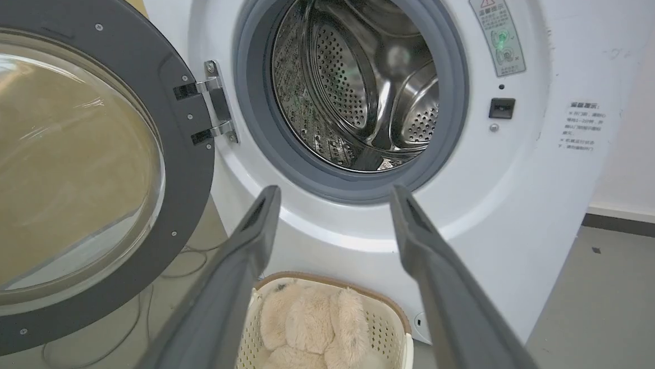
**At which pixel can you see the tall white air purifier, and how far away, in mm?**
not in view

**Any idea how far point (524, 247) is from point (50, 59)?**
586 mm

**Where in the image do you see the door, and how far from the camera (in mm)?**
(188, 164), 439 mm

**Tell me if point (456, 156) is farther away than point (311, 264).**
no

